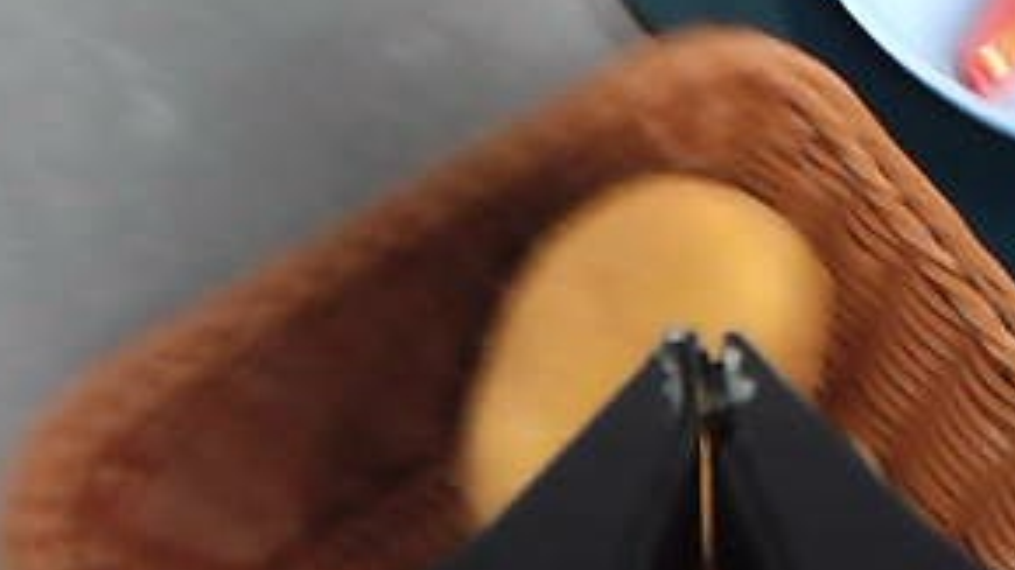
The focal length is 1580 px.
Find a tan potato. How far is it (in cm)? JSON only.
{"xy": [659, 257], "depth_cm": 32.1}
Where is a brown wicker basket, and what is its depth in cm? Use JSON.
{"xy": [232, 487], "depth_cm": 34.8}
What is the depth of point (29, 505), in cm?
31.4
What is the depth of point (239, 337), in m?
0.332
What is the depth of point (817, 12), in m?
0.427
